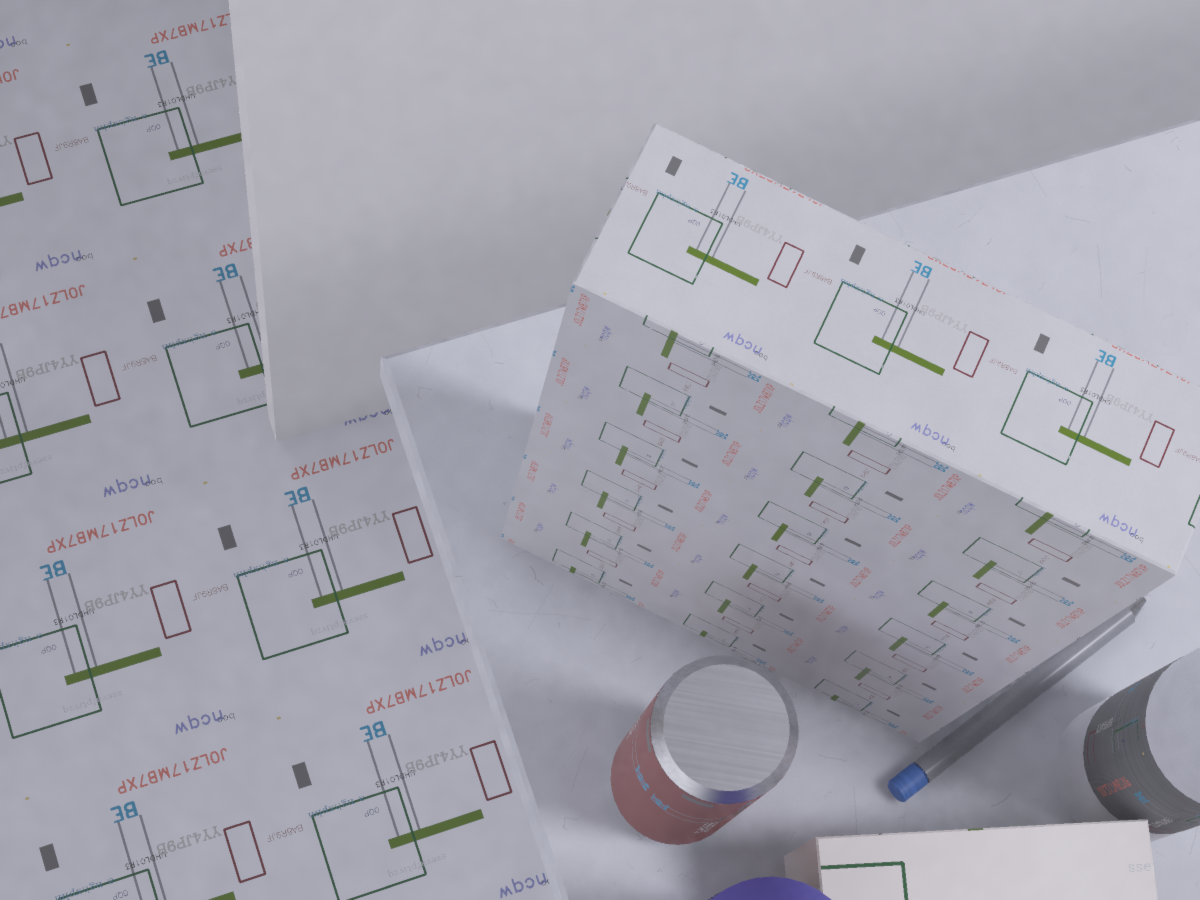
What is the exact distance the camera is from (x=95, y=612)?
64.78 inches

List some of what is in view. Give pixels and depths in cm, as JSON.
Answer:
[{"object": "pen", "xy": [1008, 704], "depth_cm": 96.7}, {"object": "box", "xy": [844, 447], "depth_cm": 70.0}]

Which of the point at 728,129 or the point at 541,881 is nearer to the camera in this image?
the point at 728,129

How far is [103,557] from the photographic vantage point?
165.7 centimetres

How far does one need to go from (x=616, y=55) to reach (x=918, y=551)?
0.539m

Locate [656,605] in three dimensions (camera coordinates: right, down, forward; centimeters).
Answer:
(2.3, 6.4, 96.0)

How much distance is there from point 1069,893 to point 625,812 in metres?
0.175

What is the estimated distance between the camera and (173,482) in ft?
5.502

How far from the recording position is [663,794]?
2.793ft

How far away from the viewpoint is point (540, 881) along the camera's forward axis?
162.8cm

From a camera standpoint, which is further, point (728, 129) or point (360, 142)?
point (728, 129)

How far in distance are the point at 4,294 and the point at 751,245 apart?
1122mm

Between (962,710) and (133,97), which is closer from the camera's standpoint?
(962,710)

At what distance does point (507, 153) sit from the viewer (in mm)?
1309

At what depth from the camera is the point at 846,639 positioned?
0.881 m

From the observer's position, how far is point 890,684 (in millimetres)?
910

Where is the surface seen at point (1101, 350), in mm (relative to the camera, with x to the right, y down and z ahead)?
(147, -29, 689)

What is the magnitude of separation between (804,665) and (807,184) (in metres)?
0.657
